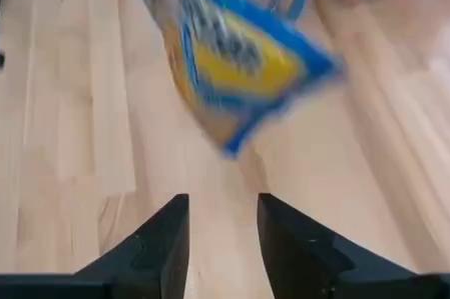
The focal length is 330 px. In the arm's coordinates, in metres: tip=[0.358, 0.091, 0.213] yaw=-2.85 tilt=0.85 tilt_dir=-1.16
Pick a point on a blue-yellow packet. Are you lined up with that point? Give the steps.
Blue-yellow packet: pixel (246, 63)
Where the gripper would land if lowered straight down: (239, 278)
Error right in the picture ≈ 0.011 m
Error up in the picture ≈ 0.072 m
Picture right, in the arm's axes = (cos(yaw), sin(yaw)) = (cos(-2.85), sin(-2.85)) = (-0.958, -0.287)
Picture up, in the arm's axes = (-sin(yaw), cos(yaw)) = (0.287, -0.958)
Move = error right · picture right + error up · picture up = 0.011 · (-0.958, -0.287) + 0.072 · (0.287, -0.958) = (0.010, -0.072) m
Target = tip + move = (0.358, 0.091) + (0.010, -0.072) = (0.368, 0.019) m
Distance to move = √(0.010² + (-0.072)²) = 0.073 m
Lined up (within 0.02 m)? 0.073 ≥ 0.02, so no
